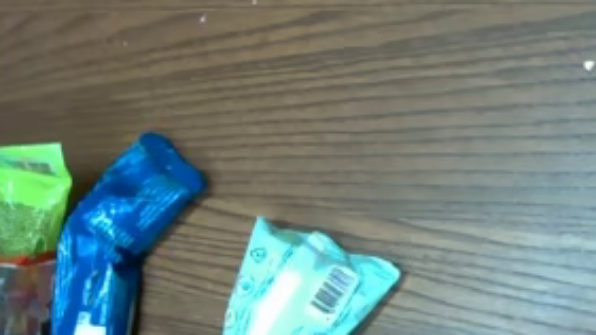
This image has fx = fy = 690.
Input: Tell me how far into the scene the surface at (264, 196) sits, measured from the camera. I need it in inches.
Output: I'd estimate 16.1 inches.
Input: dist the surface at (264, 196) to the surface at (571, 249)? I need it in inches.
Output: Around 6.9 inches, point to point.
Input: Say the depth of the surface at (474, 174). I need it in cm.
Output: The depth is 35.7 centimetres.
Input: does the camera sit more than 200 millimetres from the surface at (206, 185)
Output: Yes.
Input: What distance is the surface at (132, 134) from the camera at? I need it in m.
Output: 0.460 metres.
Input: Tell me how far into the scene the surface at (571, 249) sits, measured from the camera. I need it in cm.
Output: Somewhere near 32.8 centimetres.
